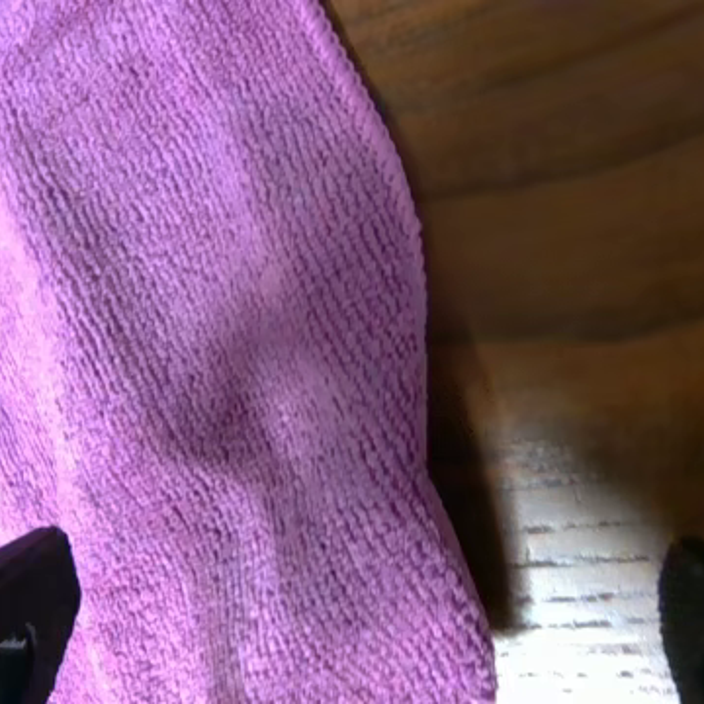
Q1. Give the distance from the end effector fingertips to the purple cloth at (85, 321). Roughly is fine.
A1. 7 cm

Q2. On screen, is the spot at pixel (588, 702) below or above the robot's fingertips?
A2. below

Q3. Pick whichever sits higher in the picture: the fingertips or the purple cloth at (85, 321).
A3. the purple cloth at (85, 321)

